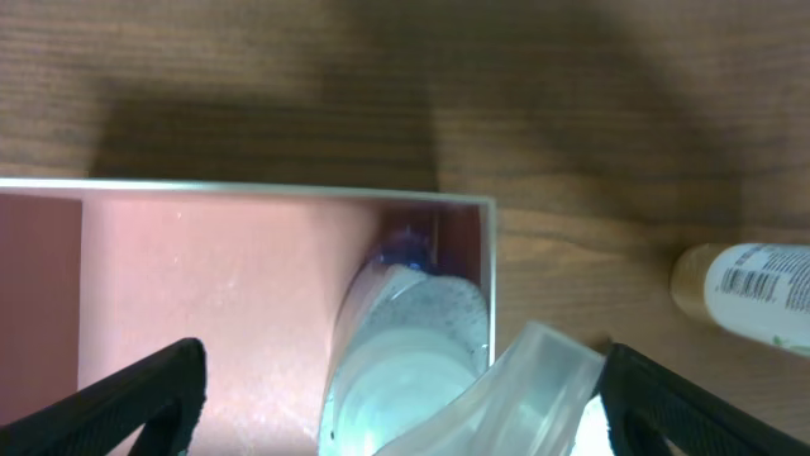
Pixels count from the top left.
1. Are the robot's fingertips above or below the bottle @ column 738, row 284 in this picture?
In the picture, the robot's fingertips are below the bottle @ column 738, row 284.
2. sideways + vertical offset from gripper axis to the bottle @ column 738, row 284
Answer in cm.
It's 16.5 cm to the right and 3.8 cm down.
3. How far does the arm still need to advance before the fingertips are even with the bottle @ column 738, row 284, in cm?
Close to 10.0 cm.
